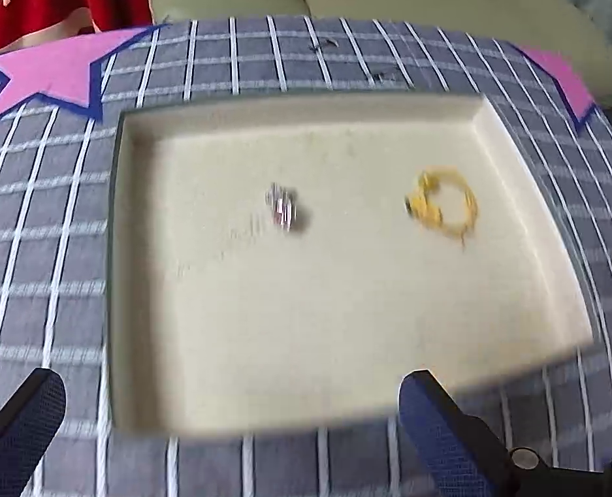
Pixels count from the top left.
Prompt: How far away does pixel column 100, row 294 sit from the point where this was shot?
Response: 22 centimeters

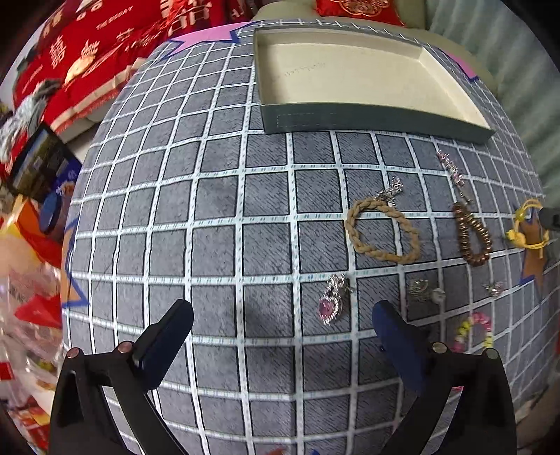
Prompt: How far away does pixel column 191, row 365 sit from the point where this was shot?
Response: 13 centimeters

